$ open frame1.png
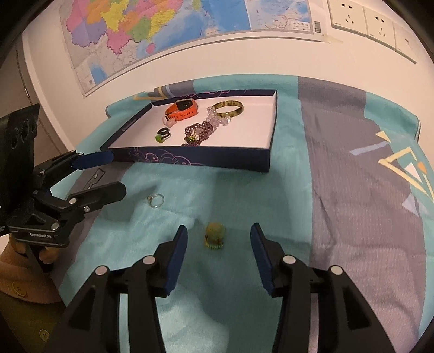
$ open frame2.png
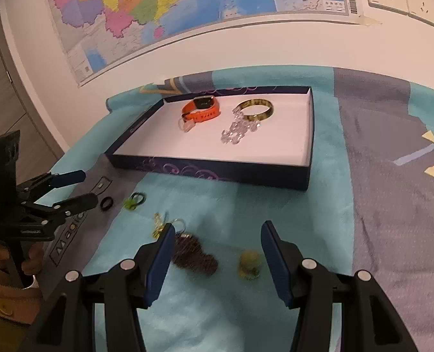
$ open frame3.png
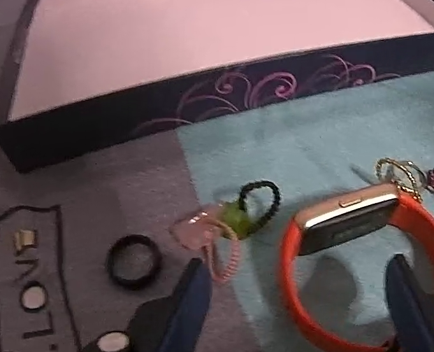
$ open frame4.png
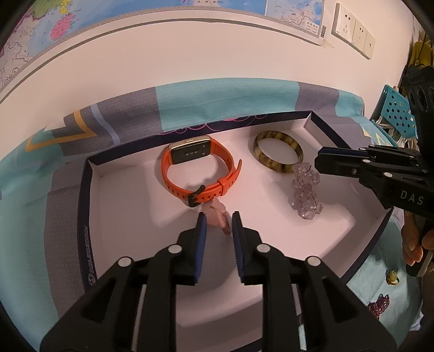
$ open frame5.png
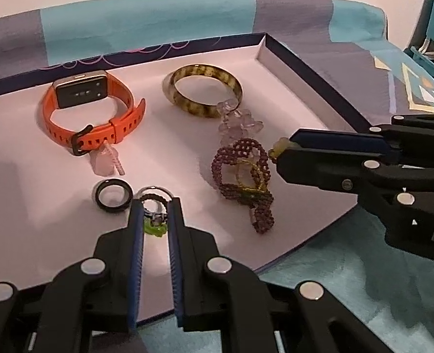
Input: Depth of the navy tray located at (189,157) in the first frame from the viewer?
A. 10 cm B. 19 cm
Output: B. 19 cm
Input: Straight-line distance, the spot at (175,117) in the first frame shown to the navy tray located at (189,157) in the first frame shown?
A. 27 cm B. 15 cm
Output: B. 15 cm
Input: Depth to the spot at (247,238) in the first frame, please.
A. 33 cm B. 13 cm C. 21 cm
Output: B. 13 cm
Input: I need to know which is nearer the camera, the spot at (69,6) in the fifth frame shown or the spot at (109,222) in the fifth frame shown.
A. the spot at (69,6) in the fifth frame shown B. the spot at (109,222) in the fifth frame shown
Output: B. the spot at (109,222) in the fifth frame shown
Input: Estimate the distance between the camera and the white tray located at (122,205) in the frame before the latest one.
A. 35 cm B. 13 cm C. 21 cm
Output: B. 13 cm
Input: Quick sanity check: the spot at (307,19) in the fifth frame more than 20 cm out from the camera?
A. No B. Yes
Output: B. Yes
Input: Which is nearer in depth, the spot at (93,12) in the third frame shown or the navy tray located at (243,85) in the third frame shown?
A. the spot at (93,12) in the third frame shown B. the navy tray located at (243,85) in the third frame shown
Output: B. the navy tray located at (243,85) in the third frame shown
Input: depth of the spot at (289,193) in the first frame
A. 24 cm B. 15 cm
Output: B. 15 cm
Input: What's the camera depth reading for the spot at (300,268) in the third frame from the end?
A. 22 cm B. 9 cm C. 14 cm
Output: C. 14 cm
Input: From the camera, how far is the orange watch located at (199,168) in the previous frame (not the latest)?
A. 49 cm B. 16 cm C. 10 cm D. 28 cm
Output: B. 16 cm
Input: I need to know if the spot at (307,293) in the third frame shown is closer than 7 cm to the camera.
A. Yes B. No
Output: B. No
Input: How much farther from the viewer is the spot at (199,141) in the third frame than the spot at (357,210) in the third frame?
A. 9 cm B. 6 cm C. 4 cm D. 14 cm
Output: B. 6 cm
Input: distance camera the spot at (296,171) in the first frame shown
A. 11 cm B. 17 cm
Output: B. 17 cm
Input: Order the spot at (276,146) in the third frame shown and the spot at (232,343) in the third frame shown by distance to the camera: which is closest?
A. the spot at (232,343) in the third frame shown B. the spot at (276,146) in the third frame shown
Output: A. the spot at (232,343) in the third frame shown
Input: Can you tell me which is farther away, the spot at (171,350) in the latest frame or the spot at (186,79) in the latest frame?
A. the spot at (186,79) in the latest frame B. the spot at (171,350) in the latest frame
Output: A. the spot at (186,79) in the latest frame
